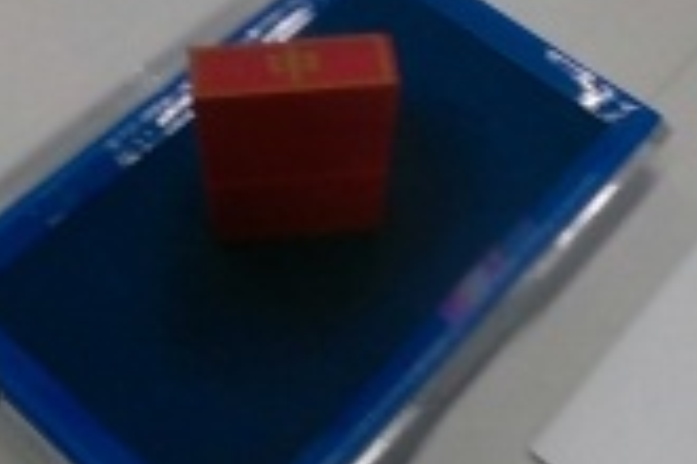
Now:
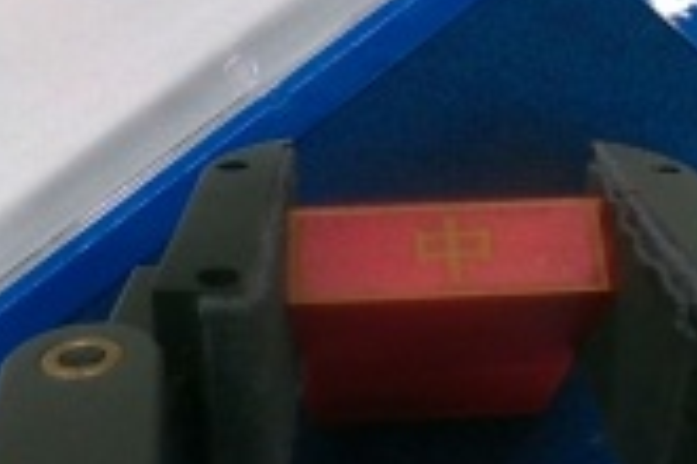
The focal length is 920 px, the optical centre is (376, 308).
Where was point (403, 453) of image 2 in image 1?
[281, 317]
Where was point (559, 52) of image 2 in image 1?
hidden
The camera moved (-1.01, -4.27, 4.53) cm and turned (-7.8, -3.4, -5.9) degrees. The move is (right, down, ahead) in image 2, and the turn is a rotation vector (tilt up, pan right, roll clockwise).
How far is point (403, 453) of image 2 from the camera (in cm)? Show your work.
In image 1: (281, 317)
Lens distortion: small
With the camera's turn undone = (281, 317) rotated by (7.8, 3.4, 5.9) degrees = (341, 184)
Disparity in y = 184 - 453 = -269 px
Pixels from centre = 184 - 308 = -124 px
Depth = (focal length × move down - pixels from centre × move ahead) / disparity = (920 × (-4.27) - (-124) × 4.53) / (-269) = (-3928.4 - (-561.72)) / (-269) = -3366.68 / (-269) = 12.5 cm
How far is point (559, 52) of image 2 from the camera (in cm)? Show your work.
In image 1: hidden, so can't triangulate
Estimated depth ≈ 14.6 cm
